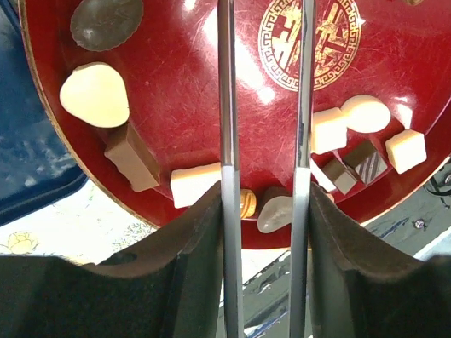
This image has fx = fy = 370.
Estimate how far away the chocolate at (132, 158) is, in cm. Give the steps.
True size ≈ 2.0 cm
Edge pixels: (118, 169), (147, 149)
Apparent size = sqrt((147 - 118)^2 + (169 - 149)^2) = 35 px
Depth = focal length * true size / apparent size = 370 * 2.0 / 35 = 21.1 cm
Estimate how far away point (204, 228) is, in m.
0.10
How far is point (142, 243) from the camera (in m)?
0.09
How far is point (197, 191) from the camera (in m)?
0.23
